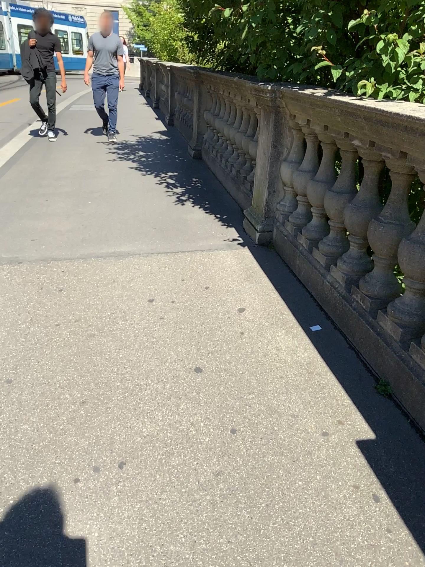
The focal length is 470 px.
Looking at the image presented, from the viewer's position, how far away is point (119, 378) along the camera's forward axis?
6.54ft

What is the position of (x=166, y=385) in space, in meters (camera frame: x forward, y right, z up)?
(1.97, -0.20, -0.43)

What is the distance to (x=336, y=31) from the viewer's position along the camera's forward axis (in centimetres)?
273

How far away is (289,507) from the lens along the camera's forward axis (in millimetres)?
1445

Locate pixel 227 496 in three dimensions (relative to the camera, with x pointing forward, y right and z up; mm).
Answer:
(1477, 46, -671)

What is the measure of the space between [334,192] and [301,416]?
1.25 meters

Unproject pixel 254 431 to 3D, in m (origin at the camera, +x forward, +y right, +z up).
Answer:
(1.73, 0.15, -0.55)

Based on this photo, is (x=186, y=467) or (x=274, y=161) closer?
(x=186, y=467)

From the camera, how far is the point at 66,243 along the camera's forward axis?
11.2ft

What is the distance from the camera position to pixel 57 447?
1.64m

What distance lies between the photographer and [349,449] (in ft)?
5.45

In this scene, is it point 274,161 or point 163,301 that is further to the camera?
point 274,161

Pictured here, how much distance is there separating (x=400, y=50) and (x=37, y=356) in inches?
82.9

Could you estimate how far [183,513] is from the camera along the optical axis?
141 cm

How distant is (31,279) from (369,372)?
1997 millimetres

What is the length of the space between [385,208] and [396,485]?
3.73 ft

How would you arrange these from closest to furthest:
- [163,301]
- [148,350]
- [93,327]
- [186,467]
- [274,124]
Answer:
1. [186,467]
2. [148,350]
3. [93,327]
4. [163,301]
5. [274,124]

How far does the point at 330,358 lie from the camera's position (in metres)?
2.15

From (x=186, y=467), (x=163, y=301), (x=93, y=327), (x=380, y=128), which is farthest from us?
(x=163, y=301)

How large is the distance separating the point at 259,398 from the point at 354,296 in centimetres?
73

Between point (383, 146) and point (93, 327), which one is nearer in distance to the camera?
point (383, 146)

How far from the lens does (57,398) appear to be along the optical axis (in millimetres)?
1871

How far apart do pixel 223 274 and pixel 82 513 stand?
5.80 ft
